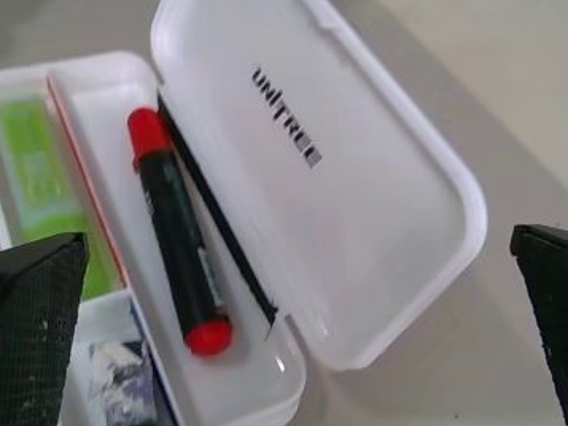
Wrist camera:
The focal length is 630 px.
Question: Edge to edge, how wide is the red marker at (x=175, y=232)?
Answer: 0.7in wide.

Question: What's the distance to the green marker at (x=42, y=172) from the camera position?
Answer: Close to 10.3in.

